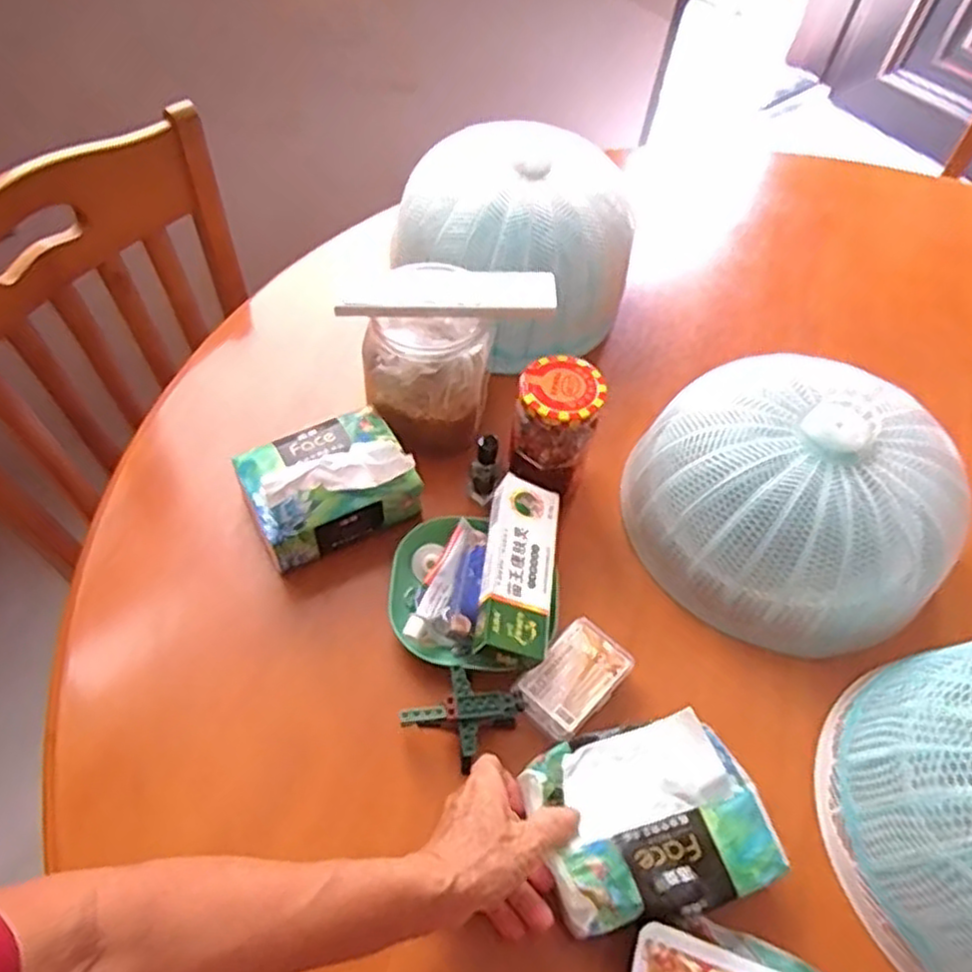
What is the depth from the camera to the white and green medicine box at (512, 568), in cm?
57.1
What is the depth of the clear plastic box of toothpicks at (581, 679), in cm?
55.3
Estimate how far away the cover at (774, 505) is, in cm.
59.1
